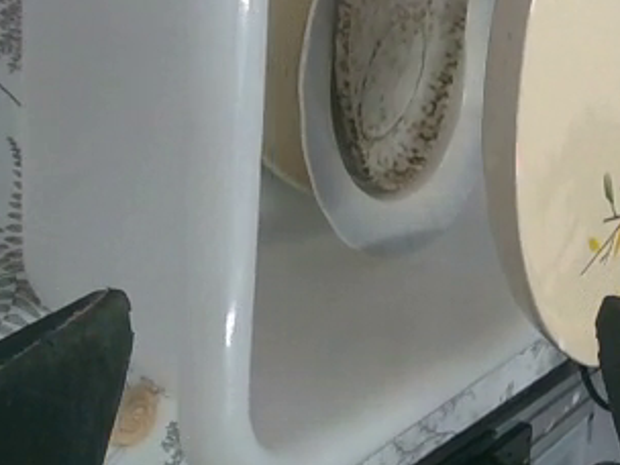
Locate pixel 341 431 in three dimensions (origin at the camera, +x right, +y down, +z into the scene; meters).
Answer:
(0.010, 0.063, 0.255)

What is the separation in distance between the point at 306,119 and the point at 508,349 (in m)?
0.132

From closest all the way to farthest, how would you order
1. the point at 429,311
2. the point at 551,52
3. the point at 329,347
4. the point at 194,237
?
the point at 194,237 < the point at 551,52 < the point at 329,347 < the point at 429,311

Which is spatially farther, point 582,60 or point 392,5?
point 392,5

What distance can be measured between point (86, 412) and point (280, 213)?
26.2cm

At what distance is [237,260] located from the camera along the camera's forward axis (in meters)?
0.195

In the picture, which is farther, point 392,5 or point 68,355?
point 392,5

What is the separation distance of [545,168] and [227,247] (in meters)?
0.102

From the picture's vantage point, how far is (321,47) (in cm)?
33.2

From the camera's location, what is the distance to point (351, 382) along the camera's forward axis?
28.8 centimetres

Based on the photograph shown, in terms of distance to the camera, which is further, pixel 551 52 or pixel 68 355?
pixel 551 52

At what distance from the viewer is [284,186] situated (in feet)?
1.271

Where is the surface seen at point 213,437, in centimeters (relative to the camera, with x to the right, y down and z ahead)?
(-2.3, 4.9, 19.6)

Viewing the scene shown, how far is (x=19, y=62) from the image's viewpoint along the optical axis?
11.04 inches

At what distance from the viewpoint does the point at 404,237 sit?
1.357 ft

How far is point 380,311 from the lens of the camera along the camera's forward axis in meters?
0.353

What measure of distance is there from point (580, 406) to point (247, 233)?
2.494ft

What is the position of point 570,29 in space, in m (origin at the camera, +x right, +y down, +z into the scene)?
(0.079, -0.061, 0.235)

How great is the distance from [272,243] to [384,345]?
89 mm

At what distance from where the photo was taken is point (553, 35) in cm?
22.7

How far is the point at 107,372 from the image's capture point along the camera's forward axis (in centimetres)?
14.2

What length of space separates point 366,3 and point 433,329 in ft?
0.476

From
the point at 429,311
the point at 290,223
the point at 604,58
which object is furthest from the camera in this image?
the point at 290,223
